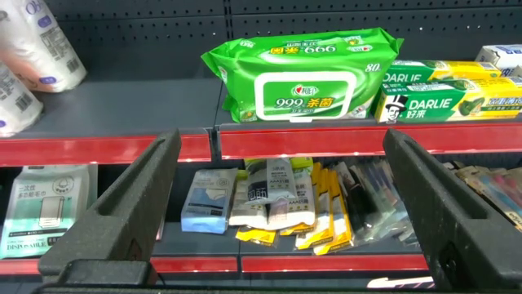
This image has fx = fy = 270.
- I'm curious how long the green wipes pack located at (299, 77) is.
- 199 millimetres.
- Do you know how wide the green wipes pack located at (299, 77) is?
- 111 millimetres.
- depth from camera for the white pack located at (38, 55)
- 412 millimetres.
